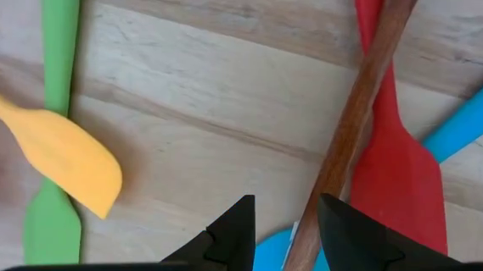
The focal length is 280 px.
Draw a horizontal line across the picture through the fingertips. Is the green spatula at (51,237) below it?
Yes
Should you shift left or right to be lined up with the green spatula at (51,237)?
Left
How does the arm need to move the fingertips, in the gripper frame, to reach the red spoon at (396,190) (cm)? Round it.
Right 5 centimetres, up 0 centimetres and forward 0 centimetres
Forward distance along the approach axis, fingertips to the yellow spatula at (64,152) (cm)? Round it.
3 centimetres
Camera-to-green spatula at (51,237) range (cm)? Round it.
16 centimetres
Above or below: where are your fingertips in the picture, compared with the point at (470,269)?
Above
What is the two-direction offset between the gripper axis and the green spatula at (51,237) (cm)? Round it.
Left 13 centimetres and down 5 centimetres
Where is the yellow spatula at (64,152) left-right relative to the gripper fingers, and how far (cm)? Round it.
Left 11 centimetres
